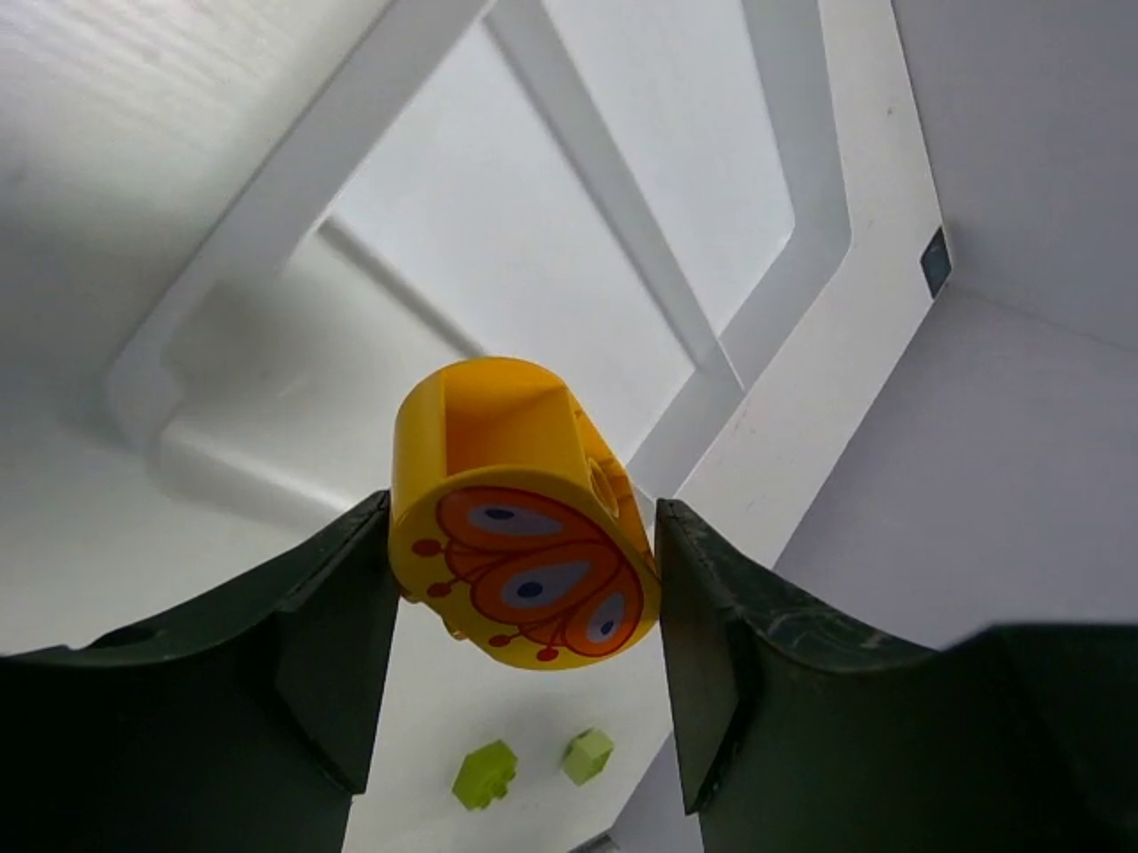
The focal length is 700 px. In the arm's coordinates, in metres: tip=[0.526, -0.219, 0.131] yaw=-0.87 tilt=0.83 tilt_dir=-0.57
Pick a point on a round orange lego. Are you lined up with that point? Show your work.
Round orange lego: at (520, 539)
Spot straight below the gripper: (530, 511)
Gap right in the picture ≈ -0.016 m
Gap up in the picture ≈ 0.015 m (measured in the arm's xy plane; from this camera angle, the point appears below the landing spot)
Picture right, in the arm's axes = (cos(yaw), sin(yaw)) = (cos(-0.87), sin(-0.87)) = (0.645, -0.764)
Picture up, in the arm's axes = (-sin(yaw), cos(yaw)) = (0.764, 0.645)
Move = gap right * picture right + gap up * picture up = -0.016 * (0.645, -0.764) + 0.015 * (0.764, 0.645) = (0.001, 0.022) m
Target = tip + move = (0.526, -0.219) + (0.001, 0.022) = (0.527, -0.197) m
Distance to move = sqrt(0.001^2 + 0.022^2) = 0.022 m
Lined up (within 0.02 m)? 0.022 >= 0.02, so no
